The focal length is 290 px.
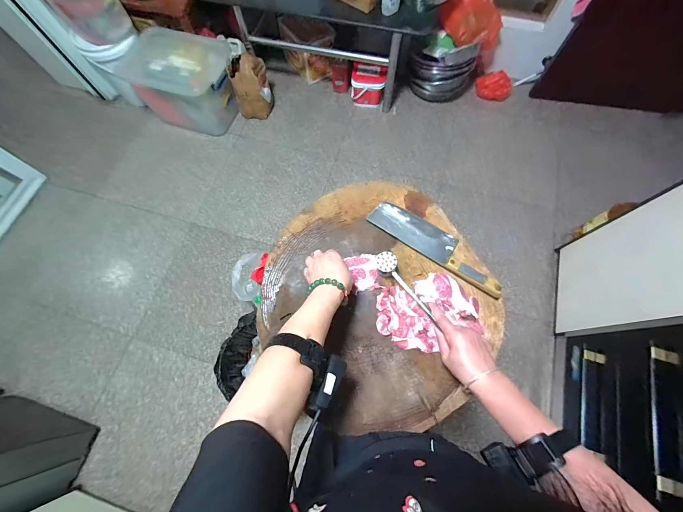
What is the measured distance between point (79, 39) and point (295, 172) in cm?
117.2

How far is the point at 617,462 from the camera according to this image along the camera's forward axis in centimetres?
86.0

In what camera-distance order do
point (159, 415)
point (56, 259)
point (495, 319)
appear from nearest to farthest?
point (495, 319)
point (159, 415)
point (56, 259)

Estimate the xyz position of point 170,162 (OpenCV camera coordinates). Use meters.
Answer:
(-0.935, -0.514, 1.590)

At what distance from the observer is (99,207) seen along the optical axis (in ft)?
4.80

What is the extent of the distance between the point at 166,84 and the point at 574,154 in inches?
90.02

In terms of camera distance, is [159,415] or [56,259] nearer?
[159,415]

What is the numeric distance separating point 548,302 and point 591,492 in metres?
1.26

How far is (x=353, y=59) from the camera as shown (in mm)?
1560

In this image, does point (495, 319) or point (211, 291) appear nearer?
point (495, 319)

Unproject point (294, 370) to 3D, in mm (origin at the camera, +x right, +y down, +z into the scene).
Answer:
(-54, 132, 333)

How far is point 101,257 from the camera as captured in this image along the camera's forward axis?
1.38m

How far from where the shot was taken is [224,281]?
54.07 inches

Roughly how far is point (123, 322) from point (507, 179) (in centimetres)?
202.5

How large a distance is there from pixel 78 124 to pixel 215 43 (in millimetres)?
897

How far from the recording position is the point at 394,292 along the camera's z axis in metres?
0.56

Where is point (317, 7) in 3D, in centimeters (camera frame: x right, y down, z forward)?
(-11.3, -118.2, 138.2)

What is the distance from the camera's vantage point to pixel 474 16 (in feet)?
4.63

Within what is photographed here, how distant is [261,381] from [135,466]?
4.475ft

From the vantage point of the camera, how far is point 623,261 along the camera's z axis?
108.9 centimetres

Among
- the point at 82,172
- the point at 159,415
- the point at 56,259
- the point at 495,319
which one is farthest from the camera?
the point at 82,172

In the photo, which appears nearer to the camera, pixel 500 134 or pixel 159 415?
pixel 159 415

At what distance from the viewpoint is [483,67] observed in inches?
67.51
